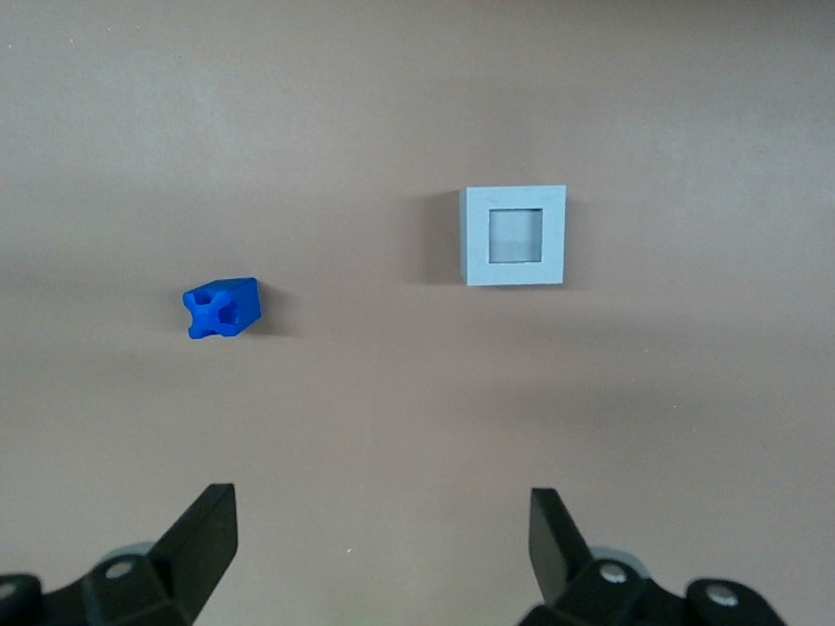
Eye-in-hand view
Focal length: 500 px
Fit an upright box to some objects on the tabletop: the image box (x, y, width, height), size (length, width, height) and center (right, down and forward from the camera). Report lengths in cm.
- blue plastic block: [183, 278, 78, 61], [5.1, 4.7, 8.6], [-19.0, -1.0, 50.1] cm

